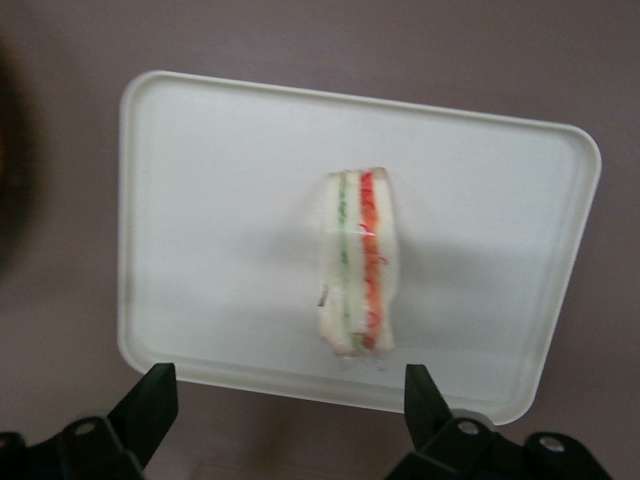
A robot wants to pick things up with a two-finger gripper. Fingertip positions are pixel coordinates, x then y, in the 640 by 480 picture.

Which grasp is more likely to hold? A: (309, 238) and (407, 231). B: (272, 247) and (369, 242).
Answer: A

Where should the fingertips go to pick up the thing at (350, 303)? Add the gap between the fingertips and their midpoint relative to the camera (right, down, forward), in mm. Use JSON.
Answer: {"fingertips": [[310, 262], [407, 257]], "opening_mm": 81, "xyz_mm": [30, 12, 321]}

